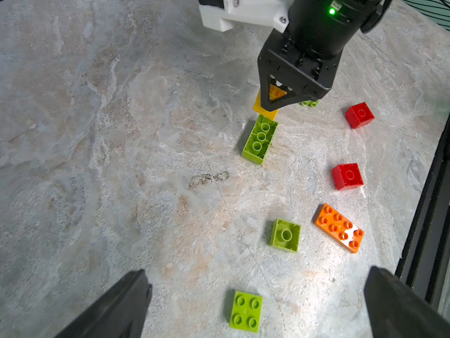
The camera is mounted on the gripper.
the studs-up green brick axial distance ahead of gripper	9.0 centimeters.
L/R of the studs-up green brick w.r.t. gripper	Left.
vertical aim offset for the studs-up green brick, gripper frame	Down 18.0 centimeters.
